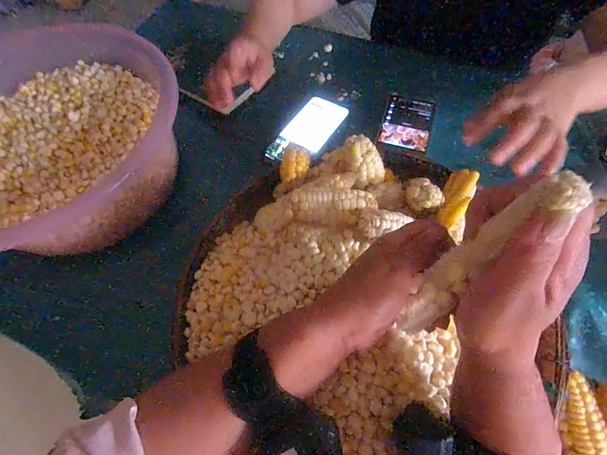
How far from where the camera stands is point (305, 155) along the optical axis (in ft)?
1.221

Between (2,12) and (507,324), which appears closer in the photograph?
(507,324)

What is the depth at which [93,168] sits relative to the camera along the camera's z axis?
38.4cm

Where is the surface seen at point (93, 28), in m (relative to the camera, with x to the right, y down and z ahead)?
(-0.467, -0.441, 0.692)

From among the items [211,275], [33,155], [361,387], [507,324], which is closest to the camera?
[507,324]

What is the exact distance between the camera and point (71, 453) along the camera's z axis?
0.681ft

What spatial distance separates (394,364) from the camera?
0.881ft

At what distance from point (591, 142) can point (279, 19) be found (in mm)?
563

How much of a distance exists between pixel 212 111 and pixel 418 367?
46.4 cm

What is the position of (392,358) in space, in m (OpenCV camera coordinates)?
(0.077, 0.113, 0.269)

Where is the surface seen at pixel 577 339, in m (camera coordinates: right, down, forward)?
(0.302, 0.123, 0.344)

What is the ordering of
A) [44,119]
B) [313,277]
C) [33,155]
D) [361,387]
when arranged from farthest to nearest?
[44,119], [33,155], [313,277], [361,387]

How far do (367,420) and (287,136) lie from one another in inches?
15.48

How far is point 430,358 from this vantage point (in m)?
0.279

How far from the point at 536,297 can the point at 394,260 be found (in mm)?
90

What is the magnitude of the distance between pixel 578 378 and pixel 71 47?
3.214ft

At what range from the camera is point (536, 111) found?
30.8 cm

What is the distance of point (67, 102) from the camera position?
439mm

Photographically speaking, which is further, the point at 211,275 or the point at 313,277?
the point at 211,275

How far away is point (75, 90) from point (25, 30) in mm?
263

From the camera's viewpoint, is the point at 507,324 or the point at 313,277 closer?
the point at 507,324

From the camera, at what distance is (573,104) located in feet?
1.072

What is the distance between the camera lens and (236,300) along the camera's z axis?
0.318 m
